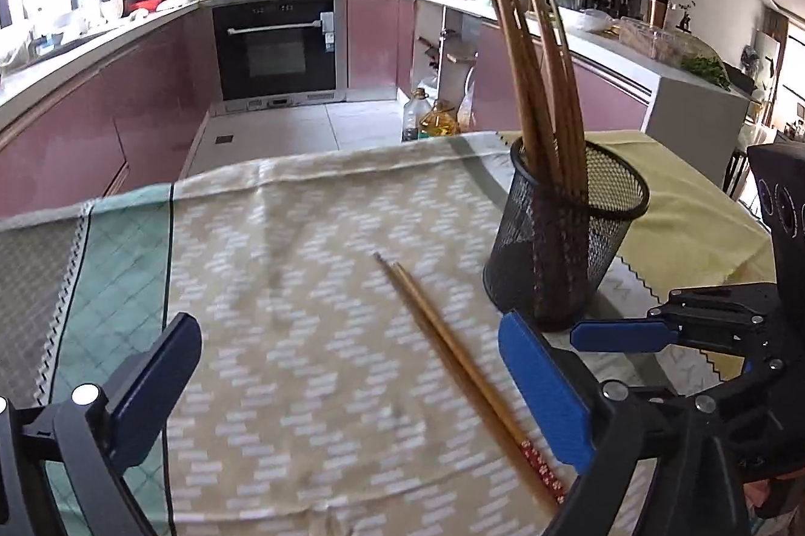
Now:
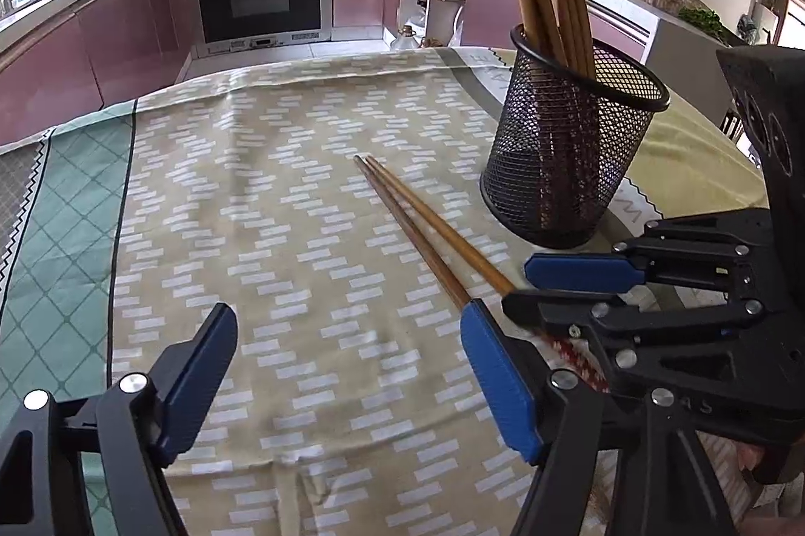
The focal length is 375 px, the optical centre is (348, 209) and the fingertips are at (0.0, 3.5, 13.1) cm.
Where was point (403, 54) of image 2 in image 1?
[416, 144]
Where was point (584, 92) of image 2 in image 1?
[574, 201]
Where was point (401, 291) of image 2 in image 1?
[413, 374]
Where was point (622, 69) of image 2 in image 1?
[612, 170]
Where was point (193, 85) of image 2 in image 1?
[224, 176]
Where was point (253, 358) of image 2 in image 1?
[291, 428]
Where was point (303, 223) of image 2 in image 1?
[330, 315]
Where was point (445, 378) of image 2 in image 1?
[448, 444]
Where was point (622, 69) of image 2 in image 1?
[611, 171]
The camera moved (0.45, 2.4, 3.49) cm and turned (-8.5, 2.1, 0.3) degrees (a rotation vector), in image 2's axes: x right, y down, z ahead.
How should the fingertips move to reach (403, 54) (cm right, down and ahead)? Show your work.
Same point in image 1: (416, 144)
Lens distortion: too large to triangulate
Depth ≈ 31.4 cm
Right of the camera ≈ 4.9 cm
Down from the camera ≈ -13.9 cm
Offset = (right, down, depth) - fingertips = (4.9, -13.9, 31.4) - (0.0, 3.5, 13.1) = (4.9, -17.4, 18.3) cm
Between the fingers? no
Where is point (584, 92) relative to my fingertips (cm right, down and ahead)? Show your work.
Same point in image 1: (574, 201)
Lens distortion: too large to triangulate
Depth ≈ 12.5 cm
Right of the camera ≈ 9.6 cm
Down from the camera ≈ -4.8 cm
Offset = (right, down, depth) - fingertips = (9.6, -4.8, 12.5) - (0.0, 3.5, 13.1) = (9.6, -8.3, -0.6) cm
Between the fingers? no
